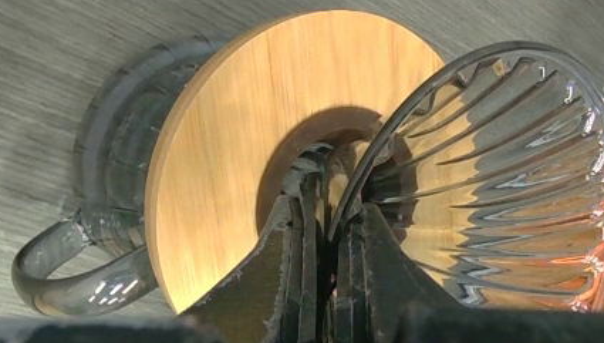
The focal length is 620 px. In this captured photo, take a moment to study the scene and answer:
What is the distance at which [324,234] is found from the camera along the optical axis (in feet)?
0.407

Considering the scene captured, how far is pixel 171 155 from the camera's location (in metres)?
0.168

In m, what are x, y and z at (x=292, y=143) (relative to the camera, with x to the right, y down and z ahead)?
(-0.003, -0.008, 0.179)

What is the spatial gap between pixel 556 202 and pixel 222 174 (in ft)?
0.312

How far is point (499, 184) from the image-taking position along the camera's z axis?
0.174 metres

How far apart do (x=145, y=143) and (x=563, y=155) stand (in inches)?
6.67

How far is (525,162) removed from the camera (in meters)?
0.171

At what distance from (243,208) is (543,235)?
0.283 feet

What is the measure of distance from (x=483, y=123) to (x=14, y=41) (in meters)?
0.179

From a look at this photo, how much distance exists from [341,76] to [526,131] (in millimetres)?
55

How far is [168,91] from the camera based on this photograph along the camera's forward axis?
265mm

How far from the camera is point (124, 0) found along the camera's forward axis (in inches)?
10.01

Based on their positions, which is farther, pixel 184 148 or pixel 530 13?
pixel 530 13

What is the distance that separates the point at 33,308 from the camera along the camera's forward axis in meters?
0.251

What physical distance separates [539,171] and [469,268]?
0.035 m

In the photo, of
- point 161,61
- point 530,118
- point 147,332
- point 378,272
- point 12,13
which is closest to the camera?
point 147,332

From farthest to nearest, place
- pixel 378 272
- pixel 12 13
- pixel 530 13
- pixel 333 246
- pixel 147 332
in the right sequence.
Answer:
1. pixel 530 13
2. pixel 12 13
3. pixel 333 246
4. pixel 378 272
5. pixel 147 332

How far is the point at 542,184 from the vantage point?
17.2cm

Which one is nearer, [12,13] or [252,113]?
[252,113]

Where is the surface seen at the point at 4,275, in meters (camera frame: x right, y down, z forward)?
(-0.118, 0.041, 0.255)

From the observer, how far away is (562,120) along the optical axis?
0.165 meters

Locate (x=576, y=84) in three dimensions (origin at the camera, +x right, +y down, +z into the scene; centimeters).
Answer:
(7.4, -2.3, 16.0)

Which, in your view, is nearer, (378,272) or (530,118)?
(378,272)
